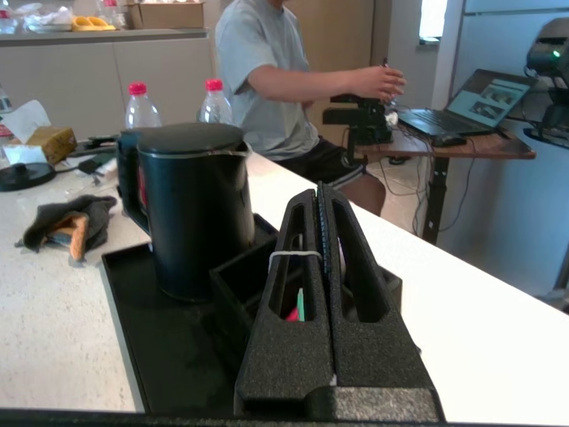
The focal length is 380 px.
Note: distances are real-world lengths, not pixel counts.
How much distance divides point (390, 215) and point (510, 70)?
111.6 cm

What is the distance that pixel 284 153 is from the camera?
1294 mm

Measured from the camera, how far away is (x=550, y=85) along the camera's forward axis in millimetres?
1000

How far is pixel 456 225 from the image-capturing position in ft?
5.43

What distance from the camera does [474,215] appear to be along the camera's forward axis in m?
1.56

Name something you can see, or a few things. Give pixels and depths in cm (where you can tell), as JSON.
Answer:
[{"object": "kettle", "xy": [195, 208], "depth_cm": 40.9}, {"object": "white string", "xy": [287, 253]}]

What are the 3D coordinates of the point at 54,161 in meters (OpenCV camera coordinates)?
(-0.564, -0.129, 0.931)

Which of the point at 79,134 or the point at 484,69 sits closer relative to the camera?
the point at 484,69

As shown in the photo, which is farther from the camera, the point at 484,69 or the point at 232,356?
the point at 484,69

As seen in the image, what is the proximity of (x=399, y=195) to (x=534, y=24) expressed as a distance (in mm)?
1382

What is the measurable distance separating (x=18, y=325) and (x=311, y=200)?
1.545ft

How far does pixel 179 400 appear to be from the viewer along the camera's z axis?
13.17 inches

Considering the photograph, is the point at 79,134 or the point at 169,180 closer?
the point at 169,180

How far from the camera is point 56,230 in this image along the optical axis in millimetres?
597

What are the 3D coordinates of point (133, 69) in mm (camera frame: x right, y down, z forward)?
(-775, -735, 1941)

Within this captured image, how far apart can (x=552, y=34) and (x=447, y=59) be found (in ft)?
2.45

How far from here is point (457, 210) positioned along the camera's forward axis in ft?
5.36

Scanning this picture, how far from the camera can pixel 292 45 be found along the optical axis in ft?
4.01
